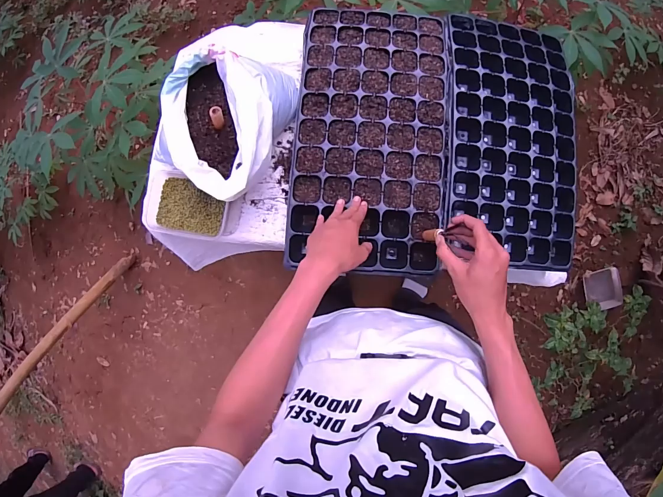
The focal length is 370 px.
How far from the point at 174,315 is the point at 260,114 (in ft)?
4.13

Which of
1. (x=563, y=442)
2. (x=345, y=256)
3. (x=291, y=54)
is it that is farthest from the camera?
(x=563, y=442)

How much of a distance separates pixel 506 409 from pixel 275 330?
29.6 cm

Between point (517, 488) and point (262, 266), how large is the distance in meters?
1.28

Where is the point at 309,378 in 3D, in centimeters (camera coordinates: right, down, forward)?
(-2.4, 13.1, 35.6)

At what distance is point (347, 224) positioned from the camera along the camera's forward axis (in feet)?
1.74

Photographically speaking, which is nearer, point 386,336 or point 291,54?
point 386,336

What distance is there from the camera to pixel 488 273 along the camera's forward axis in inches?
16.12

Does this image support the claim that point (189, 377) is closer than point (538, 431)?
No

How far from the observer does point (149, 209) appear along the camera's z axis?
65.0 cm

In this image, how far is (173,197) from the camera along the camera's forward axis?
2.192 feet

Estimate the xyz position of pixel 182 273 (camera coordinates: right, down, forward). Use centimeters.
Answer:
(-64.8, 9.7, 149.3)

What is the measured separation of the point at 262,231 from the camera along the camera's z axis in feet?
2.21

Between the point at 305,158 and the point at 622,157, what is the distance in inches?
56.96

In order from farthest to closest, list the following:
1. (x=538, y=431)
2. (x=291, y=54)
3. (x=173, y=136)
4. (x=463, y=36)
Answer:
(x=291, y=54) → (x=463, y=36) → (x=173, y=136) → (x=538, y=431)

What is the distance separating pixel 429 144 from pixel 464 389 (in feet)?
1.40

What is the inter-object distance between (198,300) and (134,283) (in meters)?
0.33

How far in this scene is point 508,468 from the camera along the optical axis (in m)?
0.23

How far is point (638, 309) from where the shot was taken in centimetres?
73.4

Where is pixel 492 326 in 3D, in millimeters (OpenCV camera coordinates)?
(196, 94, 410)

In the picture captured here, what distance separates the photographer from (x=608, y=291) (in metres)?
1.18

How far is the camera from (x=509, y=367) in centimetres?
38.7

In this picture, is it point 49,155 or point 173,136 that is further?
point 49,155
